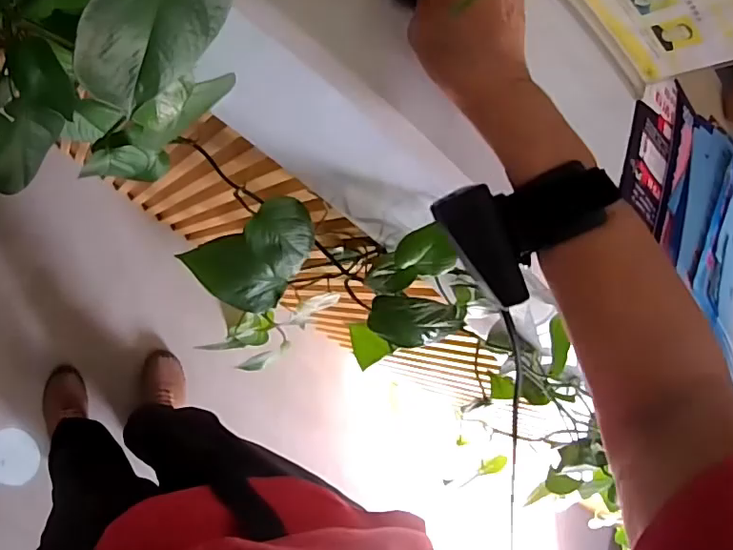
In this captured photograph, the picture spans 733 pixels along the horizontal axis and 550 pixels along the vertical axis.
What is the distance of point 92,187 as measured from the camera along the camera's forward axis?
41.38 inches

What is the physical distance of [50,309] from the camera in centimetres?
104.5

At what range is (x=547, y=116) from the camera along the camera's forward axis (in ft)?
0.97

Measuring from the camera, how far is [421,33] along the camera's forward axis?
31.7cm

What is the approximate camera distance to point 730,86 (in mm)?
983

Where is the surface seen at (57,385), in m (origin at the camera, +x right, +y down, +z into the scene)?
(-0.577, 0.213, 0.985)

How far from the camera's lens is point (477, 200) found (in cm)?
31.4

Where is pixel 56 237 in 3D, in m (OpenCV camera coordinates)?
(-0.601, -0.073, 1.031)

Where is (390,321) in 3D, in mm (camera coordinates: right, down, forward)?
(24, 47, 591)

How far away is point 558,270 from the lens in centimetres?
30.6

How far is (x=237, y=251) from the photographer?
0.61 metres

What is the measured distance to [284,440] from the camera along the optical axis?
1270 mm
